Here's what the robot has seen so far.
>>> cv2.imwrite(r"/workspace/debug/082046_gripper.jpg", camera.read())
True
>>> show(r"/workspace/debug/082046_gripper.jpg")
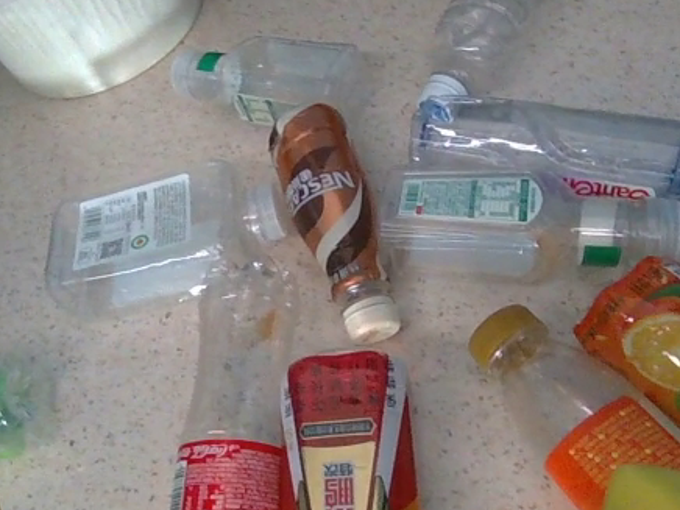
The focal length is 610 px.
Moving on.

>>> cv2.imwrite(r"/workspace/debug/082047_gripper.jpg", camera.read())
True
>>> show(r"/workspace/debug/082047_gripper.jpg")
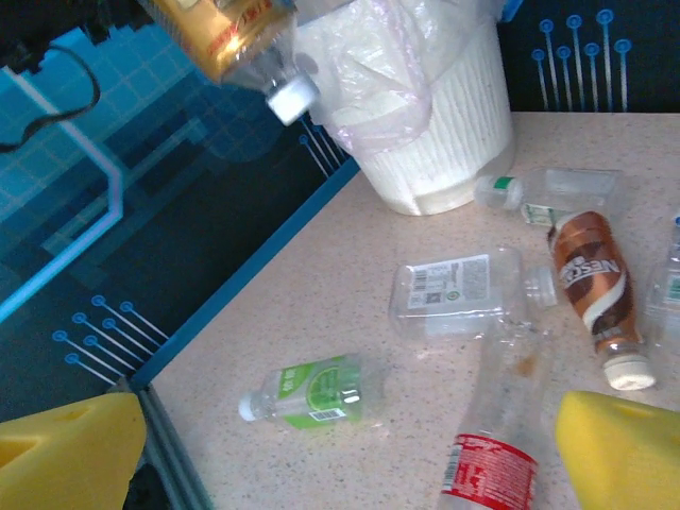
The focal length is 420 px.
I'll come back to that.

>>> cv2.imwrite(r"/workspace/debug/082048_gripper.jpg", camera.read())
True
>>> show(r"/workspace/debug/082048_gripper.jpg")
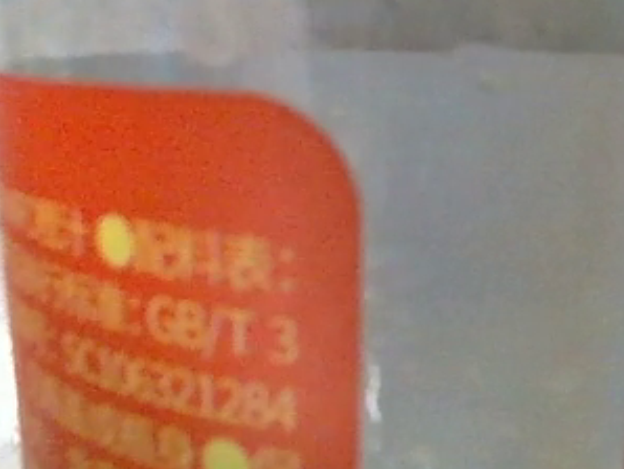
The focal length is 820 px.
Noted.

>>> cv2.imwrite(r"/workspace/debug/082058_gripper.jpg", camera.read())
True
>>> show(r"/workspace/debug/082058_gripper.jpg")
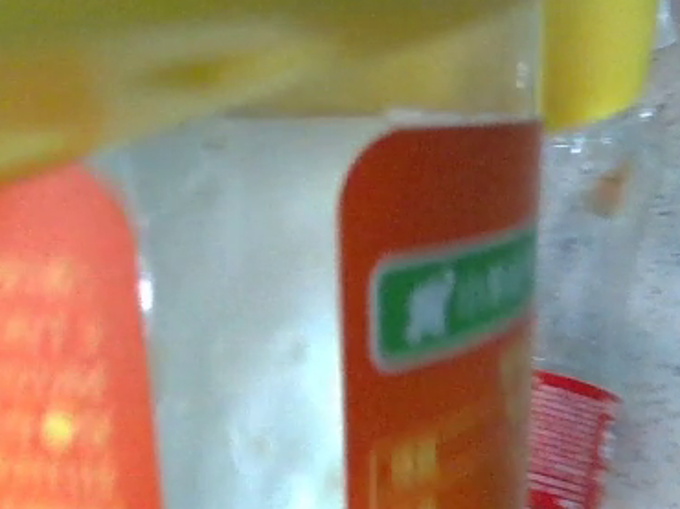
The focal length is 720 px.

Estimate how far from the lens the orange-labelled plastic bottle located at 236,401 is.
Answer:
4.4 cm
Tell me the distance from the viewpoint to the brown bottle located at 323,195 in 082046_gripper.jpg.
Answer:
38.3 cm
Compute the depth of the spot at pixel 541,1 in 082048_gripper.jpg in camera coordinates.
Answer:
8.5 cm
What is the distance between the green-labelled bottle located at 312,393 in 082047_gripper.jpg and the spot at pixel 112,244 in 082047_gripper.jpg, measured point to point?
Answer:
42.5 cm
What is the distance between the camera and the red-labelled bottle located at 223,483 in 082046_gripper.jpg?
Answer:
28.8 cm
